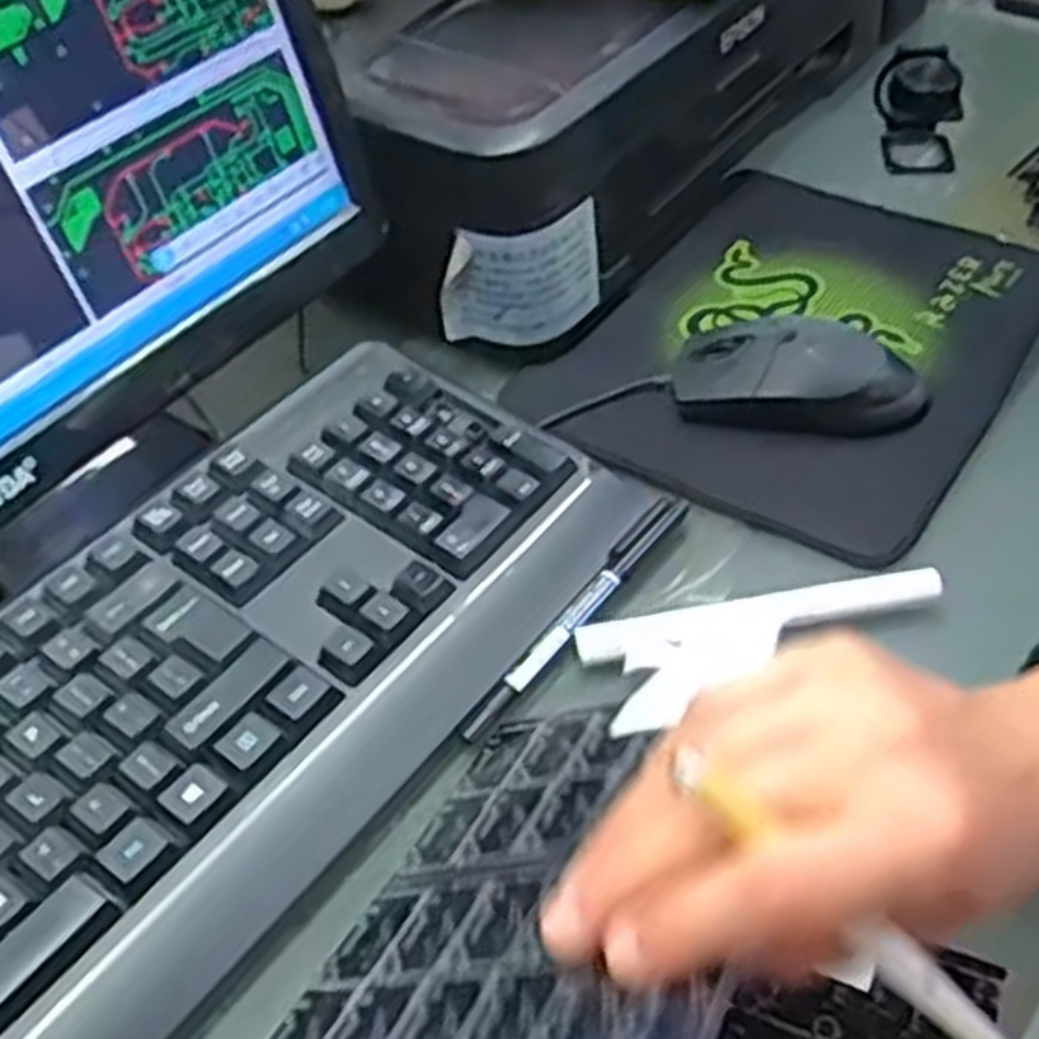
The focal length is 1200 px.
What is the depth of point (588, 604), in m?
0.476
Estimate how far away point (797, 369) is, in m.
0.532
